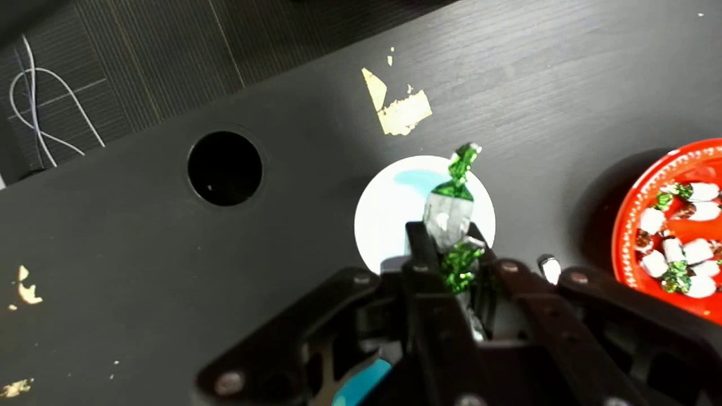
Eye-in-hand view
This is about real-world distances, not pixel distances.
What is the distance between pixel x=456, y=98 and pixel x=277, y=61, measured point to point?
A string stretched from pixel x=456, y=98 to pixel x=277, y=61 would measure 85.8 centimetres.
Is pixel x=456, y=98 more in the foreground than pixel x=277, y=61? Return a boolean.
True
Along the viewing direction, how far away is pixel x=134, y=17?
The depth of pixel x=134, y=17 is 111.8 centimetres.
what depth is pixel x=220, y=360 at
The estimated depth of pixel x=220, y=360 from the camera is 8.9 centimetres.
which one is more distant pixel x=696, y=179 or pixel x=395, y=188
From the camera's viewpoint, the farther of pixel x=696, y=179 and pixel x=395, y=188 is pixel x=696, y=179.
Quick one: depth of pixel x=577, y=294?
The distance between the camera and pixel x=577, y=294 comes out to 11.4 centimetres.
